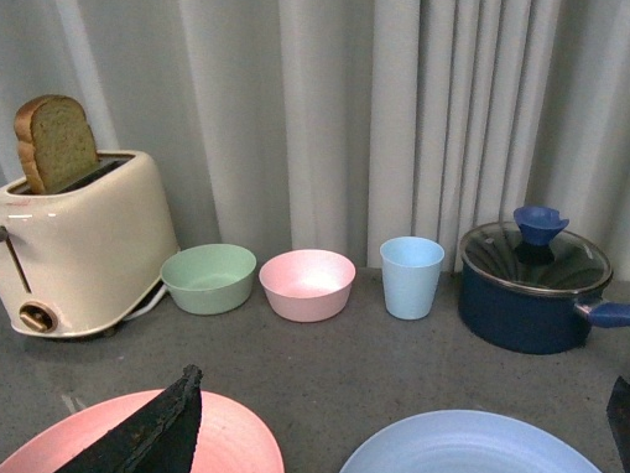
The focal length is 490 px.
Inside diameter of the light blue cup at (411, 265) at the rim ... 3 in
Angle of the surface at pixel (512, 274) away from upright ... 88°
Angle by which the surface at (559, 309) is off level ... 89°
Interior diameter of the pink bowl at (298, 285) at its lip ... 4 in
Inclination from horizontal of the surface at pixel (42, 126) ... 88°
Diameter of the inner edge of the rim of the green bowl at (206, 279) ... 4 in
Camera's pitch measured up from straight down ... 64°
